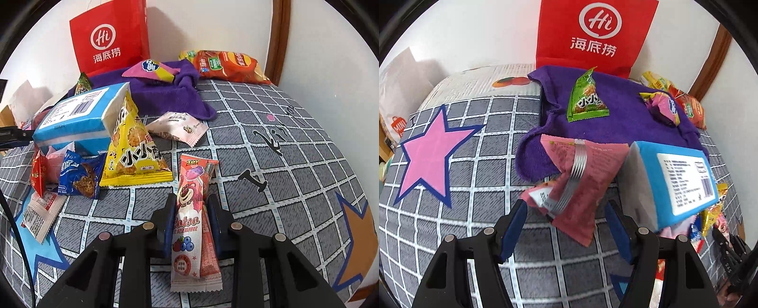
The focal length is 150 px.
range to the white label at pixel x=679, y=177 (metres): 0.11
depth of the grey checked bed cover at pixel x=474, y=213 (metres): 0.12
distance between the purple terry towel at pixel x=627, y=118 and the grey checked bed cover at pixel x=474, y=213 (metres): 0.27
